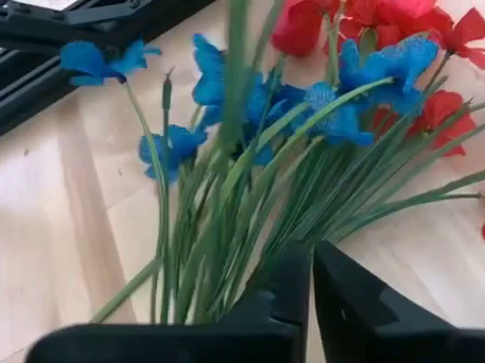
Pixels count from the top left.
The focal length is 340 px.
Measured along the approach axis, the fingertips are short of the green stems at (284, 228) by 0.05 meters.
